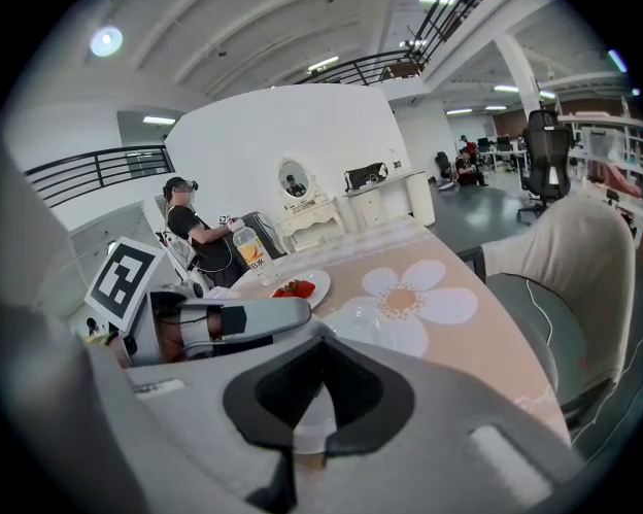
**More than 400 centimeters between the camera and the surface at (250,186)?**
no

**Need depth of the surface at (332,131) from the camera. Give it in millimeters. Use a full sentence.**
Relative to the camera, the surface at (332,131) sits at a depth of 1770 millimeters.

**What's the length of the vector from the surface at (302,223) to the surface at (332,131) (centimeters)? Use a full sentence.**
The distance separating the surface at (302,223) and the surface at (332,131) is roughly 135.1 centimeters.

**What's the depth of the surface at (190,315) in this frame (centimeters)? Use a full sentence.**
The surface at (190,315) lies at roughly 8.6 centimeters from the camera.

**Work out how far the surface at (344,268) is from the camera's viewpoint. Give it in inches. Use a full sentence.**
The z-distance from the camera to the surface at (344,268) is 12.9 inches.

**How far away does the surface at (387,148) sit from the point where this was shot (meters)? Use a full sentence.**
The distance between the lens and the surface at (387,148) is 1.718 meters.

